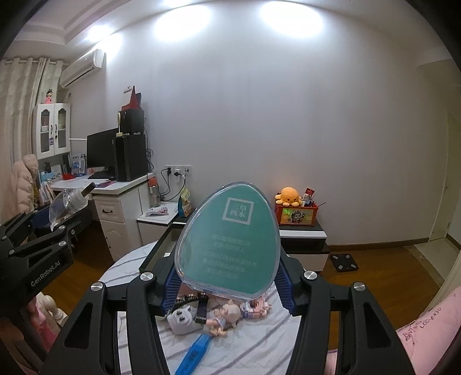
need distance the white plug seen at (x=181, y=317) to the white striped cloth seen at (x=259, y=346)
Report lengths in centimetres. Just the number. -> 14.8
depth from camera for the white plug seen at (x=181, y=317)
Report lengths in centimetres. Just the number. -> 24.9
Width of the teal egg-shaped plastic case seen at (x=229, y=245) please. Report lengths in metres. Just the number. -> 0.053
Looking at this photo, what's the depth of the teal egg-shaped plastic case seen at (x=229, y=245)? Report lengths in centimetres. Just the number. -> 8.7
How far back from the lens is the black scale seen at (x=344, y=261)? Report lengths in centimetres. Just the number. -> 134.3
